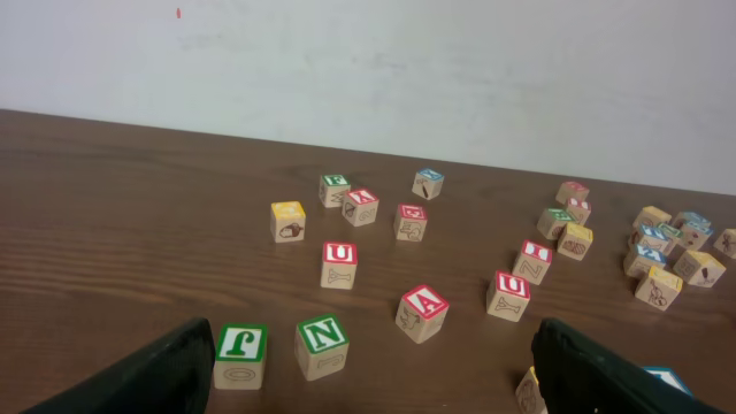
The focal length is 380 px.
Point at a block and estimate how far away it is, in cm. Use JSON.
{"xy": [238, 369], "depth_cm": 23.7}
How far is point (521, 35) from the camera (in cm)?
55.1
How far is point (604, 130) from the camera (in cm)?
64.3
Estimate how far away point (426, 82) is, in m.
0.576
